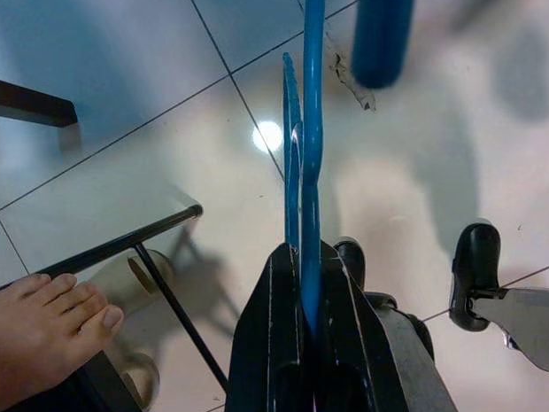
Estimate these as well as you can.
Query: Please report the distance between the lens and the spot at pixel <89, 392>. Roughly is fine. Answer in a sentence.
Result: The spot at pixel <89, 392> lies at roughly 34 centimeters from the camera.
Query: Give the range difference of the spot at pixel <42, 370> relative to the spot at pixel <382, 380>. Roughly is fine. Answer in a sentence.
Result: Compared with the spot at pixel <382, 380>, the spot at pixel <42, 370> is farther from the lens by 23 centimeters.
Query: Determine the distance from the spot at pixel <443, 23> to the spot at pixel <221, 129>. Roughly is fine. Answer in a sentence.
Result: The segment joining the spot at pixel <443, 23> and the spot at pixel <221, 129> has a length of 44 centimeters.
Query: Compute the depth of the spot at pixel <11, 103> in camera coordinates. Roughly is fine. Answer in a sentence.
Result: Seen from the camera, the spot at pixel <11, 103> lies at a depth of 58 centimeters.
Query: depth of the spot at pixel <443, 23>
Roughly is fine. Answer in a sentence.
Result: The picture puts the spot at pixel <443, 23> at a depth of 63 centimeters.
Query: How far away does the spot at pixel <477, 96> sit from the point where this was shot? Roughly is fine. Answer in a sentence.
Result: In this image, the depth of the spot at pixel <477, 96> is roughly 62 centimeters.
